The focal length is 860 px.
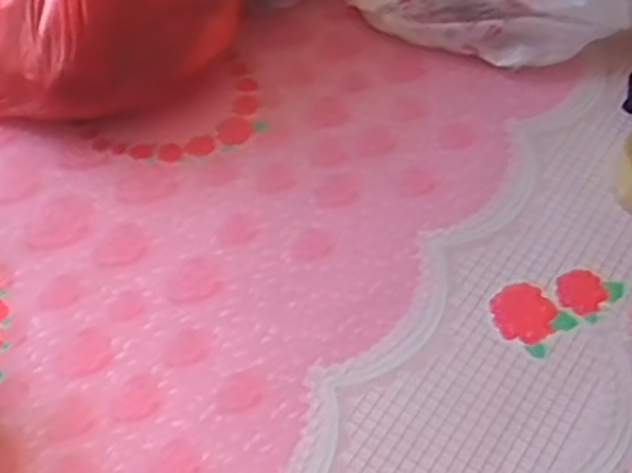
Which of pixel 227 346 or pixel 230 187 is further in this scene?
pixel 230 187

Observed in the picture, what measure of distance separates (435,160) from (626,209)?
179 mm

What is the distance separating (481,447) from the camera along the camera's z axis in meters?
0.65

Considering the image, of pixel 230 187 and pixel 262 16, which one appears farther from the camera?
pixel 262 16

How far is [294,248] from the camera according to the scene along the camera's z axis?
0.75 meters

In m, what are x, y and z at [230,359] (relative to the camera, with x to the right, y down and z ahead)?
(-0.068, 0.098, 0.686)

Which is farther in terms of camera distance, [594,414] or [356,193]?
[356,193]

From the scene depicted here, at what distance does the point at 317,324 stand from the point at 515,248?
191mm

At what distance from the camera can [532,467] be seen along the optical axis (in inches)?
25.05

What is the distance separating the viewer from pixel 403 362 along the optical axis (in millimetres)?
683

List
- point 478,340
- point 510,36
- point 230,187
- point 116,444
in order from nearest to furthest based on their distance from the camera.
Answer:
point 116,444 < point 478,340 < point 230,187 < point 510,36

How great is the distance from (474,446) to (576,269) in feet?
0.63

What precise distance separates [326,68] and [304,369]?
14.64 inches

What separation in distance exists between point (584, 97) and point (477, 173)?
0.15 meters

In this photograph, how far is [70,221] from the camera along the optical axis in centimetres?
76.9

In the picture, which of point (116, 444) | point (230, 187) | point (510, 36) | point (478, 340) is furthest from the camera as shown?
point (510, 36)

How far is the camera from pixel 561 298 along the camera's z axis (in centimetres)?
72.4

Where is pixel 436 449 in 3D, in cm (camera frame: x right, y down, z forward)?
(8.9, 15.7, 64.4)

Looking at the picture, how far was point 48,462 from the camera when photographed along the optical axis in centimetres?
62.4

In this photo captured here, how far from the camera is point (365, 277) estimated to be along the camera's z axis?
28.94 inches

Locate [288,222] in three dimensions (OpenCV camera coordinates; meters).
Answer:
(-0.025, -0.013, 0.774)

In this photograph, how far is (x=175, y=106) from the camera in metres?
0.83

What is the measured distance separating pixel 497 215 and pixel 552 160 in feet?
0.30
